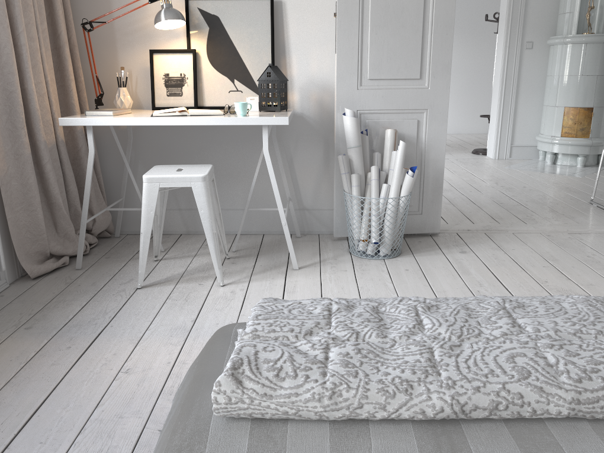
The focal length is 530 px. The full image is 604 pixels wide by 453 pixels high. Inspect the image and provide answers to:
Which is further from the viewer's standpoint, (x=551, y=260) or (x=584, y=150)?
(x=584, y=150)

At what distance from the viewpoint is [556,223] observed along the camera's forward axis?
3.53 m

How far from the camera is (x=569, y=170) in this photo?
5.41 meters

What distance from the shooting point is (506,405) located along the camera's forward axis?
2.07 feet

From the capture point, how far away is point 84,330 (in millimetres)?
2077

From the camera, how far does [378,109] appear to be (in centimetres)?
299

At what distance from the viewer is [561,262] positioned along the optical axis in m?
2.80

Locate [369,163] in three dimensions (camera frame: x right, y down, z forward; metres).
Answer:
(0.39, -0.36, 2.99)

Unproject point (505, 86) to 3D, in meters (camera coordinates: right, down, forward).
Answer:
(2.32, -1.59, 5.96)

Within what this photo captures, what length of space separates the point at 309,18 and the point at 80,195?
5.40 ft

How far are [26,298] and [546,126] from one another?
537 cm

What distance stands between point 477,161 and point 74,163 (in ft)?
14.8

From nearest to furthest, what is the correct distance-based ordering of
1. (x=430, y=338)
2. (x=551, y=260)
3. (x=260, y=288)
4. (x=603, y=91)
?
(x=430, y=338), (x=260, y=288), (x=551, y=260), (x=603, y=91)

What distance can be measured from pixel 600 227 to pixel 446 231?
101 centimetres

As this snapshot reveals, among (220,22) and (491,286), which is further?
(220,22)

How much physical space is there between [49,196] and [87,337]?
37.7 inches

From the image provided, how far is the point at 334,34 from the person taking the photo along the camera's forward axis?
299 centimetres

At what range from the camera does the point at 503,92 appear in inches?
235

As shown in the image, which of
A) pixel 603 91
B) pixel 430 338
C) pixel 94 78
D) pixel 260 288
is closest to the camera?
pixel 430 338

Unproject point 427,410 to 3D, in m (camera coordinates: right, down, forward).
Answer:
(0.15, 0.22, 0.63)

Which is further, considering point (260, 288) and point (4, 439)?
point (260, 288)

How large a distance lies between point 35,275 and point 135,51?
1.38 metres

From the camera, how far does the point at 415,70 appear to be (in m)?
2.96
